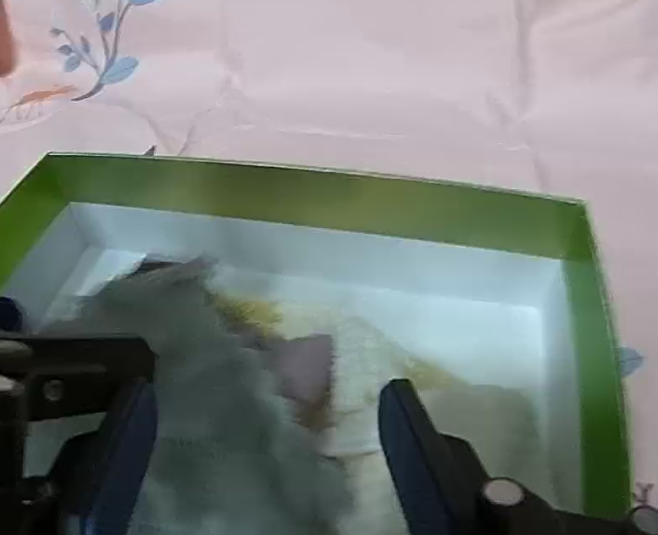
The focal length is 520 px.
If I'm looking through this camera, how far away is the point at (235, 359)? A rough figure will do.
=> roughly 0.18 m
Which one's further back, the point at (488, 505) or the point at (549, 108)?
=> the point at (549, 108)
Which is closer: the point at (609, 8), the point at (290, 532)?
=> the point at (290, 532)
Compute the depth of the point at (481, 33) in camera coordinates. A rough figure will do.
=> roughly 0.37 m
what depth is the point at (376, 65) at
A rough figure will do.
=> roughly 0.39 m
